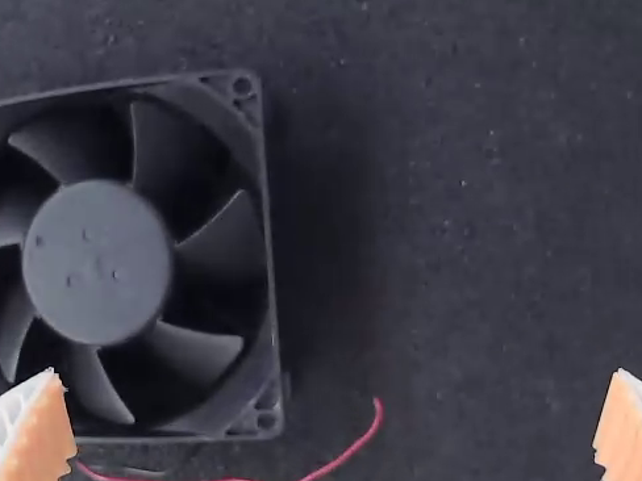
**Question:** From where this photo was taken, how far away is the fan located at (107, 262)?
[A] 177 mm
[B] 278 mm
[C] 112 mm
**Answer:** A

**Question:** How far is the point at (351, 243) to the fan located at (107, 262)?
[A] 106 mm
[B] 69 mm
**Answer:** B

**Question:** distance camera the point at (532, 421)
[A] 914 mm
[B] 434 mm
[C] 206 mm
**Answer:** C

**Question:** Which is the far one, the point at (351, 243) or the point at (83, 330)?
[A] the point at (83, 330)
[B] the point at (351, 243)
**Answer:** B

